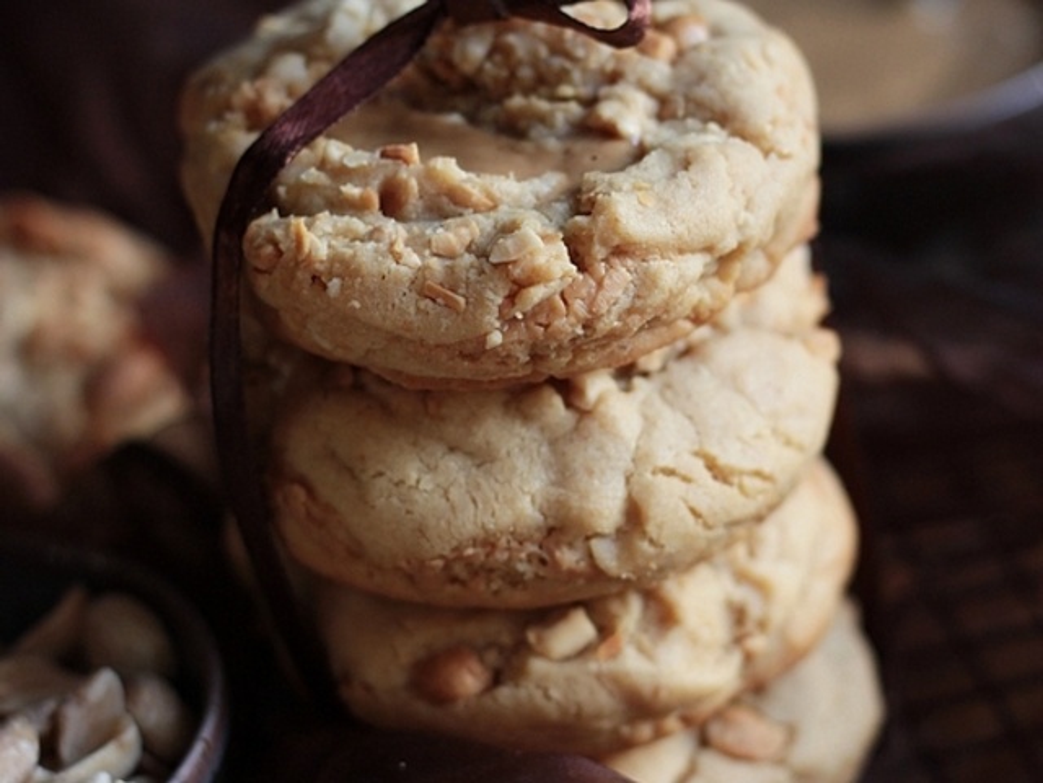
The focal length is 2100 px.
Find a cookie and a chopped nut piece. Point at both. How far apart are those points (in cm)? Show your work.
Cookie: at (558, 465), depth ≈ 25.4 cm
Chopped nut piece: at (88, 716), depth ≈ 26.6 cm
Offset across the image ≈ 6.7 cm
Depth offset = 26.6 - 25.4 = 1.2 cm
Straight-line distance = √(offset across the image² + depth offset²) = √(6.7² + 1.2²) = 6.8 cm
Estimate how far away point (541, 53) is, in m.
0.259
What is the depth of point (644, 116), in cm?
25.4
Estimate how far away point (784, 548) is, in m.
0.281
